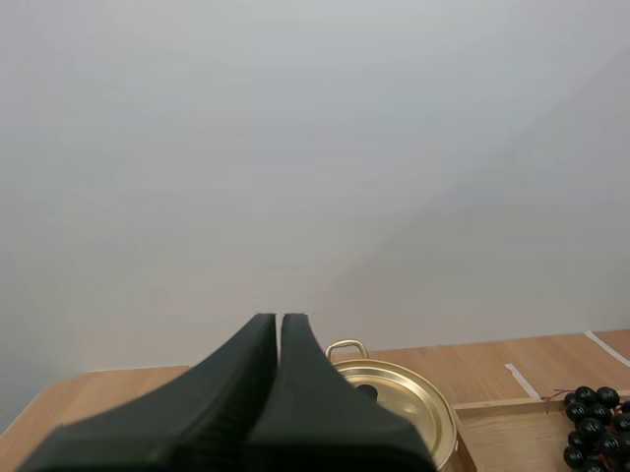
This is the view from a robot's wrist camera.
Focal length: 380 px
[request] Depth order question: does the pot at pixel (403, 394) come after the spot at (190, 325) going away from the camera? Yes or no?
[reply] no
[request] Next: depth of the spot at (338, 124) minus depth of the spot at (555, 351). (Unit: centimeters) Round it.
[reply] -10
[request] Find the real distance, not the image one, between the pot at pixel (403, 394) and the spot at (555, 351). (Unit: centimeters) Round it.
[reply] 31
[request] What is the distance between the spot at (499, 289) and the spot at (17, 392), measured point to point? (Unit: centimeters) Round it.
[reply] 74
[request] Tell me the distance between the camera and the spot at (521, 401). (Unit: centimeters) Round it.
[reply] 45
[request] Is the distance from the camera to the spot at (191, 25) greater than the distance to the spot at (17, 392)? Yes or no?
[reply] no
